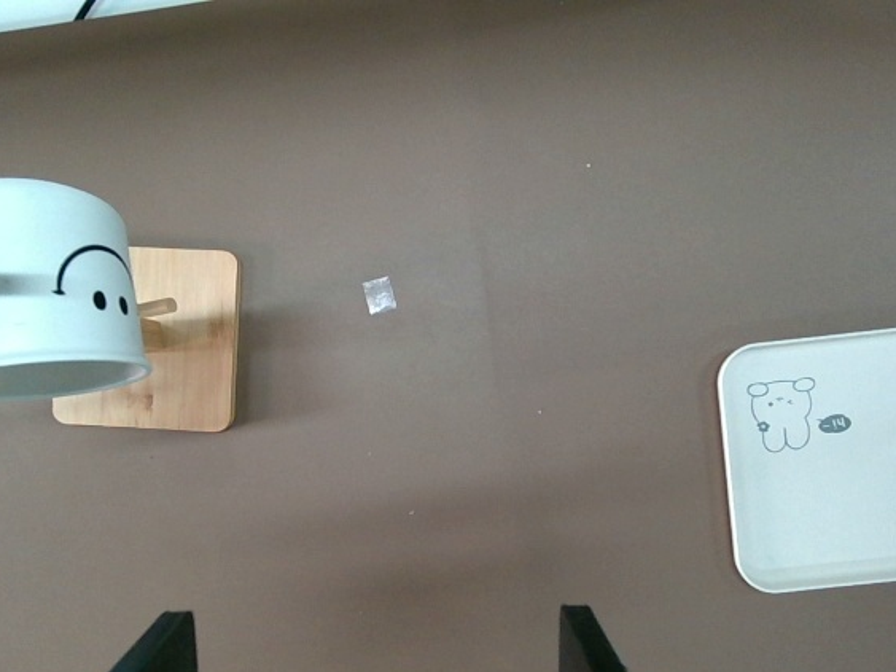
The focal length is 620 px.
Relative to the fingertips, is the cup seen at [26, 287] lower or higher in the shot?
higher

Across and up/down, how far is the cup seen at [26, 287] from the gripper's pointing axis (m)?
0.161 m to the left, then 0.097 m up

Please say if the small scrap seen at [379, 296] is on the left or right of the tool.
left

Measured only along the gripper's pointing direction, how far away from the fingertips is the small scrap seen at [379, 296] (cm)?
around 39.2 cm

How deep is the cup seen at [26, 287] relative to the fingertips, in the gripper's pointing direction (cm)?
around 10.9 cm

